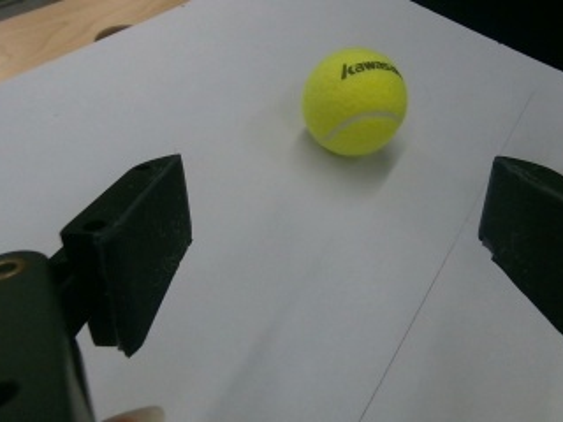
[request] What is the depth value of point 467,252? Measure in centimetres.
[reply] Somewhere near 22.3 centimetres.
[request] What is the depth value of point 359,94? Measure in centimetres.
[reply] Somewhere near 21.3 centimetres.
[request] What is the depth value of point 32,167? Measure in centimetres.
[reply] Somewhere near 22.9 centimetres.
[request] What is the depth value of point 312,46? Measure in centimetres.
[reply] Somewhere near 33.6 centimetres.
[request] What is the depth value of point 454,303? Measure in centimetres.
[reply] Somewhere near 20.2 centimetres.
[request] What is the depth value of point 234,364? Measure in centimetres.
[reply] Somewhere near 17.4 centimetres.
